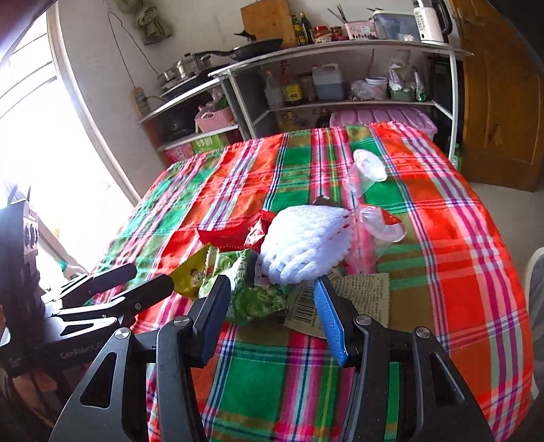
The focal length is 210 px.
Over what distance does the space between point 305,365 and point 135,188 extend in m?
1.400

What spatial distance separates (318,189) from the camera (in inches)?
9.60

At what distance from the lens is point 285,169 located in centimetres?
29.5

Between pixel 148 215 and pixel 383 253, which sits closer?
pixel 383 253

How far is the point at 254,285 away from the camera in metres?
0.138

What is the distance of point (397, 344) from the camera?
0.063 metres

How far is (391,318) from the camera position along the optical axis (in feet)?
0.393

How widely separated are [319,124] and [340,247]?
3.996ft

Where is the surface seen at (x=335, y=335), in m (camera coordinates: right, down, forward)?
(0.027, 0.044, 0.075)

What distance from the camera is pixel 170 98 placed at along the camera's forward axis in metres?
0.918

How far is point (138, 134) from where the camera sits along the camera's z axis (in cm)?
105.7

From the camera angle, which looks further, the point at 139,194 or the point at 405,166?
the point at 139,194

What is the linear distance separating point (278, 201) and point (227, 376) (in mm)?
190

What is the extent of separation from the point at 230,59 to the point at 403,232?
53.08 inches

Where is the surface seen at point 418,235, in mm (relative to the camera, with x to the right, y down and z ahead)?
(132, 6, 154)

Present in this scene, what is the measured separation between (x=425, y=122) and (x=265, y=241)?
1.055 metres

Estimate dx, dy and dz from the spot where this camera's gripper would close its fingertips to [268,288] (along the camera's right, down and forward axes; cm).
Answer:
(-0.3, 0.3, 0.6)

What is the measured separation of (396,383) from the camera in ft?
0.285

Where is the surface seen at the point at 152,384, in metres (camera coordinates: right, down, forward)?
(-0.101, 0.133, 0.121)

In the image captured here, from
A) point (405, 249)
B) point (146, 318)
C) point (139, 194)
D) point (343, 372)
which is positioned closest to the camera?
point (343, 372)

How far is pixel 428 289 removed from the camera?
0.397ft

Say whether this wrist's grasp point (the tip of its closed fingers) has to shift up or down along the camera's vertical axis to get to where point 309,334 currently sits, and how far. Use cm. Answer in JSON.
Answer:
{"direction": "down", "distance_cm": 3.6}

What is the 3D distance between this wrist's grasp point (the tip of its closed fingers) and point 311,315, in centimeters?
3.6

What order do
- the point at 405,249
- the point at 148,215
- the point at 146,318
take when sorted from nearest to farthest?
the point at 405,249
the point at 146,318
the point at 148,215

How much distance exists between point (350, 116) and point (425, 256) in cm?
101.8

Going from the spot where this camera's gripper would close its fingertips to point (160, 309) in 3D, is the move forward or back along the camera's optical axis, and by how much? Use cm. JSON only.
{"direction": "forward", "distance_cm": 5.3}

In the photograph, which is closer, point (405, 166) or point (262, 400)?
point (262, 400)
